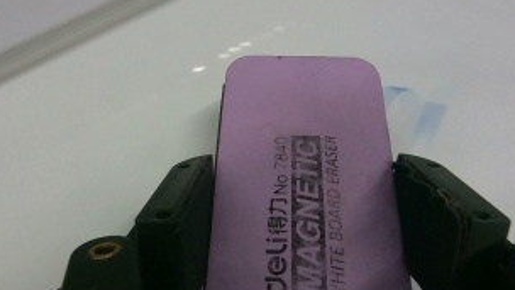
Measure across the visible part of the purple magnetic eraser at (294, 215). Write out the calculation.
Physical size ~ 4.2 cm
Edges: (214, 215), (397, 215)
Size in pixels = 397 - 214 = 183 px
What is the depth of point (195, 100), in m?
0.148
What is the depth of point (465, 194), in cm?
7.3
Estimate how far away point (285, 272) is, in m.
0.079
